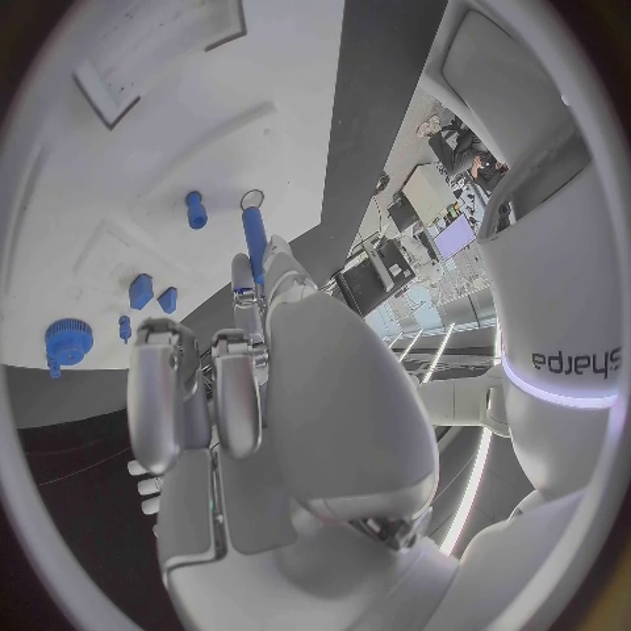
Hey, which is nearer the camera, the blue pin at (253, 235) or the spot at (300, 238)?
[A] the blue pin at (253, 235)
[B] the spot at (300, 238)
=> [A]
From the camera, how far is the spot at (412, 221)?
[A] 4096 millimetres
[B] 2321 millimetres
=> [B]
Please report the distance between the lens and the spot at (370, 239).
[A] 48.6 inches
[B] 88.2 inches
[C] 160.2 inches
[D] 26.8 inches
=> [A]
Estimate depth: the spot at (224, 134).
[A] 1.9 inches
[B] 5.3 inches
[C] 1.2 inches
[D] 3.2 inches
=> [D]
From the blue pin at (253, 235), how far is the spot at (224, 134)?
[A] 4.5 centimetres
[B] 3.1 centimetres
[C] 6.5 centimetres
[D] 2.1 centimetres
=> [C]
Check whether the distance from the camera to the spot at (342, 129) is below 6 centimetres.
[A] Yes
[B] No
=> [B]
